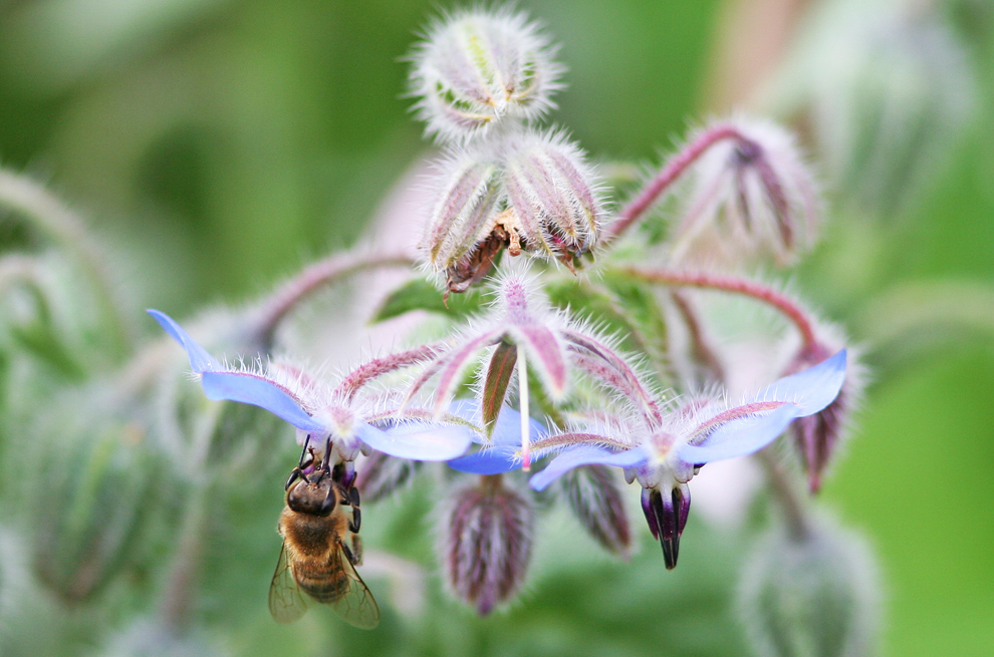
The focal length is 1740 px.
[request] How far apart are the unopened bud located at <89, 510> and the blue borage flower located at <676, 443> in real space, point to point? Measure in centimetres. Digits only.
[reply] 6.3
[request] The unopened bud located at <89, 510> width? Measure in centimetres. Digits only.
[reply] 1.1
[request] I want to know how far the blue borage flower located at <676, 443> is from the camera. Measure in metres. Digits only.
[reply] 0.126
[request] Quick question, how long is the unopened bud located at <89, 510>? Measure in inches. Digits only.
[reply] 0.7
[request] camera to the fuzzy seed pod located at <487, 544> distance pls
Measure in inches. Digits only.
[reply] 5.4
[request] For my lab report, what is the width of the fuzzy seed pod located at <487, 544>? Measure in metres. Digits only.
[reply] 0.007
